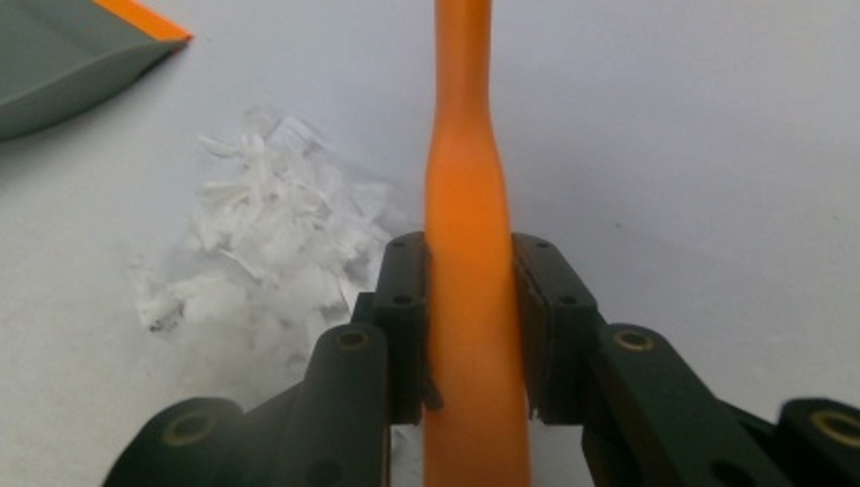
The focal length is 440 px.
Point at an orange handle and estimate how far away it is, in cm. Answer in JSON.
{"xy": [475, 437], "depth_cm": 7.7}
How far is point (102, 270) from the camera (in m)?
0.190
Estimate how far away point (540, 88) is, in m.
0.205
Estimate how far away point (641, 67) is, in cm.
20.4
